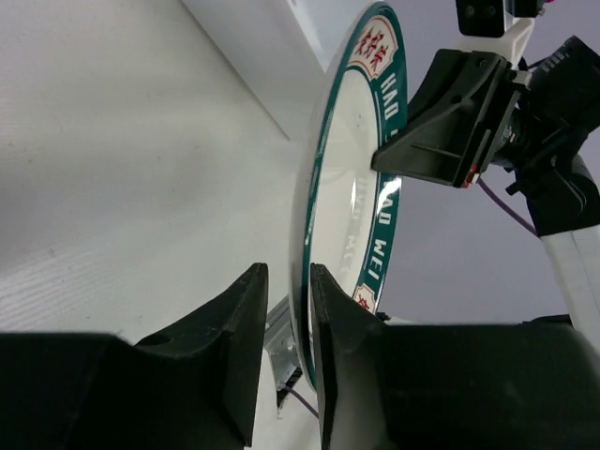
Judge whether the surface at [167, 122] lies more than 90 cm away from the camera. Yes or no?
no
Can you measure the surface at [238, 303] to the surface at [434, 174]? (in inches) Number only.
9.1
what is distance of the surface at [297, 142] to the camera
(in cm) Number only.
67.8
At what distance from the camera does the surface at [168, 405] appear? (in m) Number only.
0.054
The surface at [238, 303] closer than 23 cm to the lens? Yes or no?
yes
